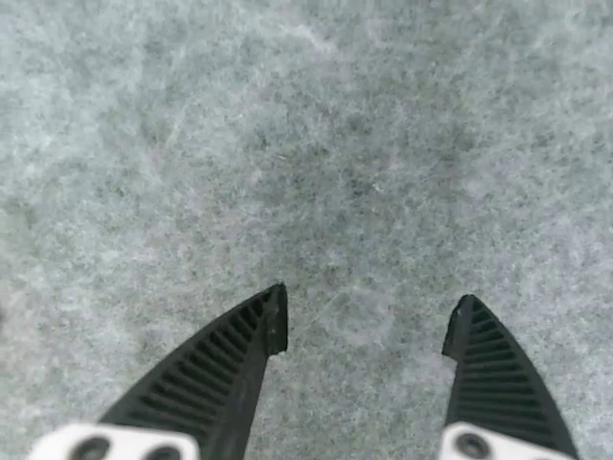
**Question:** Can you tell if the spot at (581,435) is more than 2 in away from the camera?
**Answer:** yes

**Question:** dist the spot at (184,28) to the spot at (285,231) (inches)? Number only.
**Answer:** 2.8

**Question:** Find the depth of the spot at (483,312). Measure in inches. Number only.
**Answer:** 4.5

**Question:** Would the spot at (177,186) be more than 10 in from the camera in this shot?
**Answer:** no

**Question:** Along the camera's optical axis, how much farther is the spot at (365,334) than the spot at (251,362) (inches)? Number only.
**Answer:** 1.7

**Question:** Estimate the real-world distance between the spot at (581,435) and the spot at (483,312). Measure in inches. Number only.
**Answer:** 3.1

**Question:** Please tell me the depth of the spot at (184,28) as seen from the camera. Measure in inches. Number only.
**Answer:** 5.3

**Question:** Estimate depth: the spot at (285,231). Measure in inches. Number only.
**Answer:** 5.5

